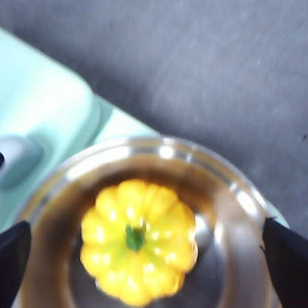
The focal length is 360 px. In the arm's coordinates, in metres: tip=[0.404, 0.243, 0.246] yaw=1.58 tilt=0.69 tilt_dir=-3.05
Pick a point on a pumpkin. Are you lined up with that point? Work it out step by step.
Pumpkin: pixel (137, 242)
Where the gripper would land if lowered vertically: (157, 245)
Error right in the picture ≈ -0.013 m
Error up in the picture ≈ 0.002 m
Picture right, in the arm's axes = (cos(yaw), sin(yaw)) = (cos(1.58), sin(1.58)) = (-0.009, 1.000)
Picture up, in the arm's axes = (-sin(yaw), cos(yaw)) = (-1.000, -0.009)
Move = error right × picture right + error up × picture up = -0.013 × (-0.009, 1.000) + 0.002 × (-1.000, -0.009) = (-0.002, -0.013) m
Goal = tip + move = (0.404, 0.243) + (-0.002, -0.013) = (0.402, 0.230) m
Distance to move = √((-0.002)² + (-0.013)²) = 0.013 m
Lined up (within 0.02 m)? 0.013 < 0.02, so yes
